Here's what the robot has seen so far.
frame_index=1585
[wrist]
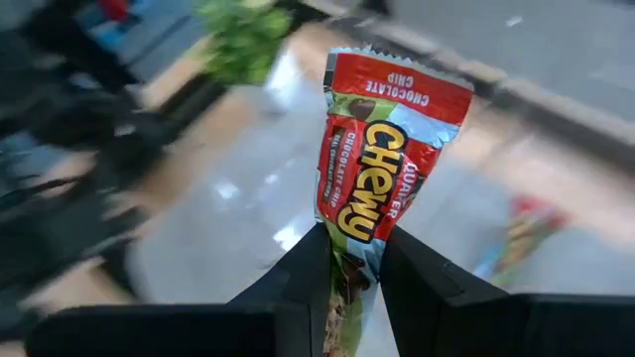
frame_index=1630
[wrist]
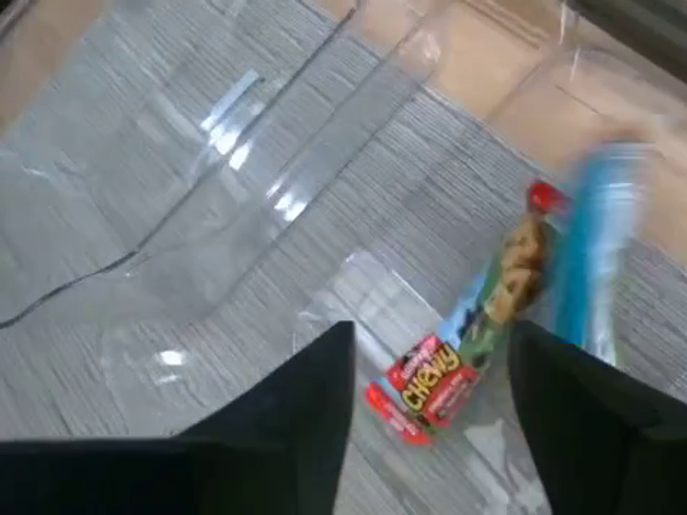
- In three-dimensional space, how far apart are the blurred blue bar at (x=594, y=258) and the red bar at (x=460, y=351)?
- Approx. 7.4 cm
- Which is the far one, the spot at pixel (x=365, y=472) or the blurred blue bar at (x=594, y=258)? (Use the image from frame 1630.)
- The spot at pixel (x=365, y=472)
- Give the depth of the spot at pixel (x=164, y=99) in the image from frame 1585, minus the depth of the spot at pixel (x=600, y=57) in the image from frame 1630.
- 34.6 cm
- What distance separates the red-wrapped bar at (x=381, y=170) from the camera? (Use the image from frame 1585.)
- Approx. 8.6 cm
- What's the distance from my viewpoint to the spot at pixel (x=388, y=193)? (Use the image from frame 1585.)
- Approx. 8.6 cm
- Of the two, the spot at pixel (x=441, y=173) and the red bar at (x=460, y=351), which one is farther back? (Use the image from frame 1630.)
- The spot at pixel (x=441, y=173)
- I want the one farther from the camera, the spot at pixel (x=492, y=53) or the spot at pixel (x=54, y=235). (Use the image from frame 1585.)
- The spot at pixel (x=492, y=53)
